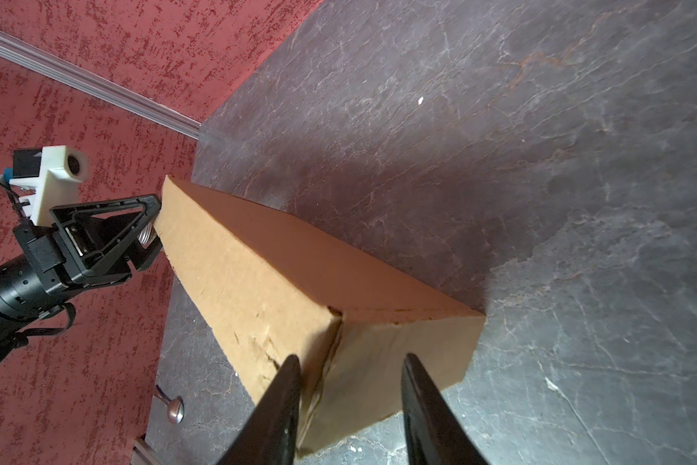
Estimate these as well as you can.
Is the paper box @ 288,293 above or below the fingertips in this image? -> above
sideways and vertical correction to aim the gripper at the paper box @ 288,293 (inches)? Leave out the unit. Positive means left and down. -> [0.9, -0.4]
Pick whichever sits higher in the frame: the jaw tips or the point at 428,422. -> the jaw tips
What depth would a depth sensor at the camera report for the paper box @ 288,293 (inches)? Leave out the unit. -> 4.3
